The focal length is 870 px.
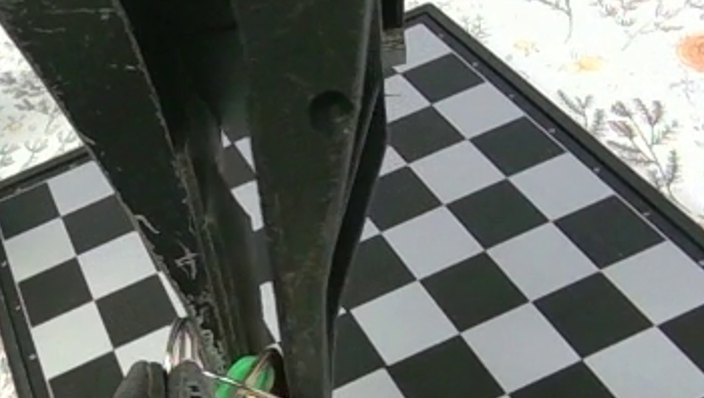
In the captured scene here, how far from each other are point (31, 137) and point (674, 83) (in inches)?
15.34

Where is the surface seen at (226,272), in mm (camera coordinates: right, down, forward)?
(-26, 15, 174)

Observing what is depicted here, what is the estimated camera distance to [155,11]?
151 millimetres

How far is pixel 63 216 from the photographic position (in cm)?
47.3

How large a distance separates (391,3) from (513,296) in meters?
0.247

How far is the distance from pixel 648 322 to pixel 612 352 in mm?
23

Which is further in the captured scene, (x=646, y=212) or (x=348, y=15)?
(x=646, y=212)

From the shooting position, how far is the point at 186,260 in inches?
6.58

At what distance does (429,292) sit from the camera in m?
0.416

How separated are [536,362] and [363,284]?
8.5cm

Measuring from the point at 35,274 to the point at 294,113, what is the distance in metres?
0.337

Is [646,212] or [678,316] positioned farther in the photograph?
[646,212]

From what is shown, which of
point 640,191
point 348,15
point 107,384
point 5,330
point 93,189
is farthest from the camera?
point 93,189

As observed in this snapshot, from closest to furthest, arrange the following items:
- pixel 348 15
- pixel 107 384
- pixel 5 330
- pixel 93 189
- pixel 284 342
pixel 348 15 < pixel 284 342 < pixel 107 384 < pixel 5 330 < pixel 93 189

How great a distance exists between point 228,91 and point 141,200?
27 millimetres

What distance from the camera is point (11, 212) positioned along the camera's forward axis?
47.9cm

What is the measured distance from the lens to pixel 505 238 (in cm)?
43.6

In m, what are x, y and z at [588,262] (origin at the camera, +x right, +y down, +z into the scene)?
(0.104, 0.030, 0.422)

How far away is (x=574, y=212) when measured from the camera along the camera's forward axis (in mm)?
445

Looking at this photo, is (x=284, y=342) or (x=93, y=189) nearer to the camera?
(x=284, y=342)

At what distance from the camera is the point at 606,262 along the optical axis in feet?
1.383

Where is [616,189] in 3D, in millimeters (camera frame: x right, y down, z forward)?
(123, -3, 453)

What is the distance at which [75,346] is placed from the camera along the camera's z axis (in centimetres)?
40.7
